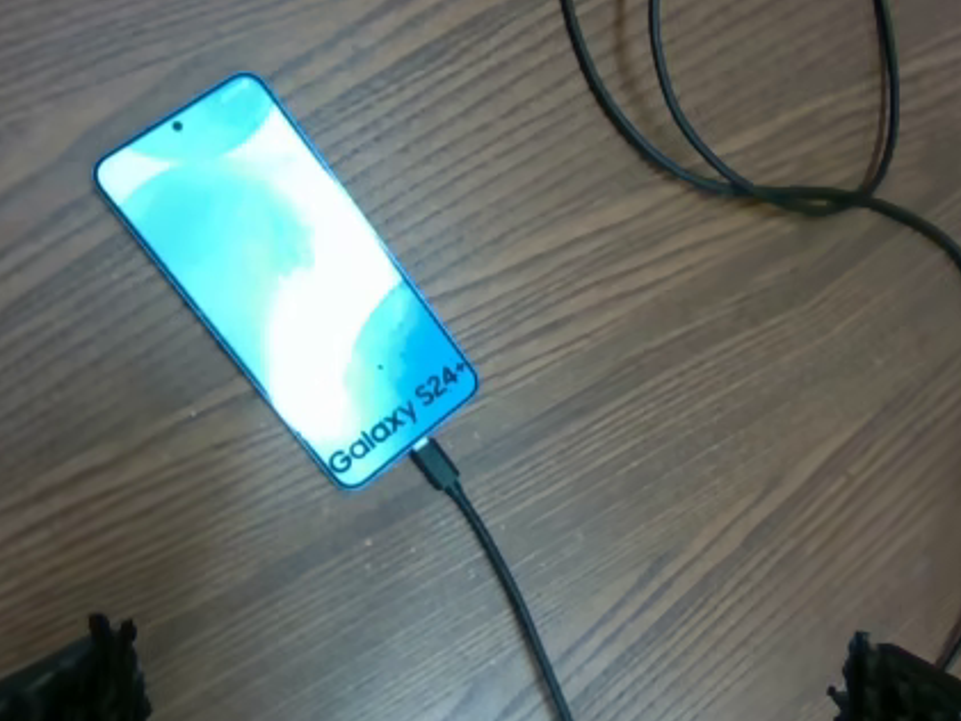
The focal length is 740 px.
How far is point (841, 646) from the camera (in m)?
0.40
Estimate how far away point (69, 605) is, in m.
0.28
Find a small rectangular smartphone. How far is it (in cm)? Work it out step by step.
Location: (220, 188)
Opposite edges: (168, 118), (416, 442)
Span in the image = sqrt((416 - 168)^2 + (442 - 118)^2) = 408 px
True span ≈ 15.6 cm
Depth = focal length * true span / span in the image = 740 * 15.6 / 408 = 28.3 cm
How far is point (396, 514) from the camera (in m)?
0.32
